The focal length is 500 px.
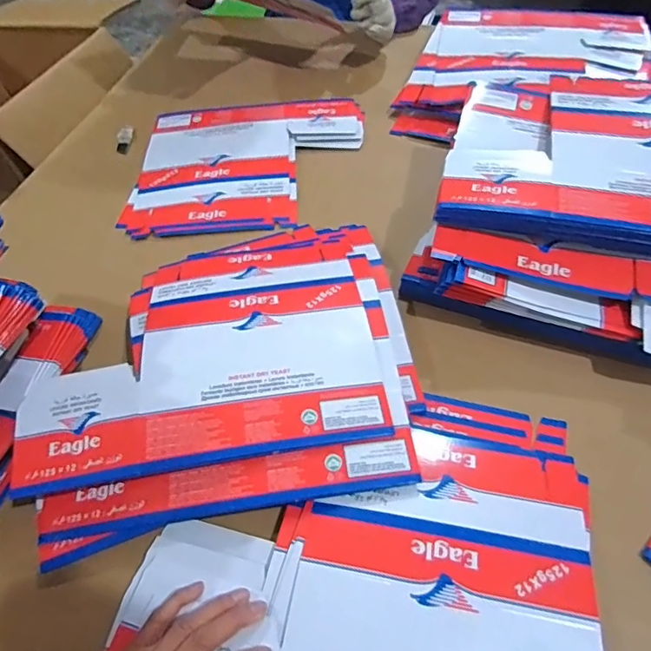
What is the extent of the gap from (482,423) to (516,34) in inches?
27.73

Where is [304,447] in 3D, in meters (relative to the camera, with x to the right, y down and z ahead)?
(-0.019, 0.112, 0.454)

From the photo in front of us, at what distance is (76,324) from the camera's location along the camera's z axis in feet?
1.694

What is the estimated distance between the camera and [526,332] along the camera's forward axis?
538 millimetres

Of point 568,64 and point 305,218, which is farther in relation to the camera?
point 568,64

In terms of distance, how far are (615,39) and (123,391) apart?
946 millimetres

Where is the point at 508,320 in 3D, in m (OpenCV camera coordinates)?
(0.200, -0.005, 0.542)

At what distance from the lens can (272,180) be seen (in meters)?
0.738

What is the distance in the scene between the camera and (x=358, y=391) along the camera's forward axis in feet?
1.590

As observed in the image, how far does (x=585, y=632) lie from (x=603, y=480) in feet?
0.442

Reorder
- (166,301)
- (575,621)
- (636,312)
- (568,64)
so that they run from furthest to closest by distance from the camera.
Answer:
(568,64) → (166,301) → (636,312) → (575,621)

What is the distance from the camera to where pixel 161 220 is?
0.711 meters

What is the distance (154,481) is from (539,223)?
45.0cm

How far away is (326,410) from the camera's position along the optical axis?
0.469 meters

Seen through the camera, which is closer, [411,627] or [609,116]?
[411,627]

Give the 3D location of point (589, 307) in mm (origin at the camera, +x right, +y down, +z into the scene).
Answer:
(273, -18, 513)

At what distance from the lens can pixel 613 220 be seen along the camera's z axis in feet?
1.595

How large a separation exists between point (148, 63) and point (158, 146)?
0.323m

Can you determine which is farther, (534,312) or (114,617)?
(534,312)

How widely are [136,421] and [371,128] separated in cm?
59.8

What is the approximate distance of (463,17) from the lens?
0.892 meters

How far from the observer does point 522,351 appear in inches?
21.84

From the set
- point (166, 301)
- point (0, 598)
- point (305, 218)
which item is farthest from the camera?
point (305, 218)
